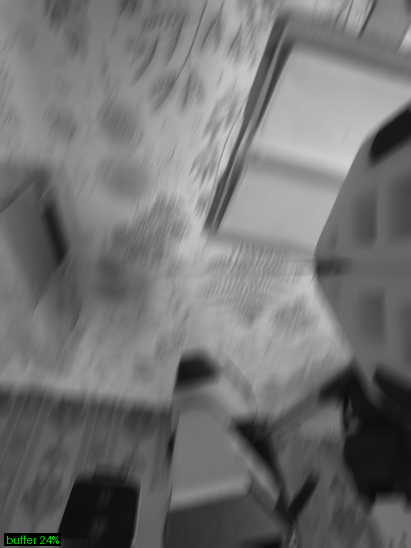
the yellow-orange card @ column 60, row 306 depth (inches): 12.8
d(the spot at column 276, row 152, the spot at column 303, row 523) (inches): 27.5
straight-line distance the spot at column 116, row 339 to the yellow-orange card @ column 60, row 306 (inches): 5.0
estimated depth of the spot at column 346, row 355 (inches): 17.3
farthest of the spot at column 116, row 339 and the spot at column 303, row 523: spot at column 303, row 523
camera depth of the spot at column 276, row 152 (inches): 8.4
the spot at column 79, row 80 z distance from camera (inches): 7.6
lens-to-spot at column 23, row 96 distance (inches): 7.9
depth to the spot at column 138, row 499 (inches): 7.8
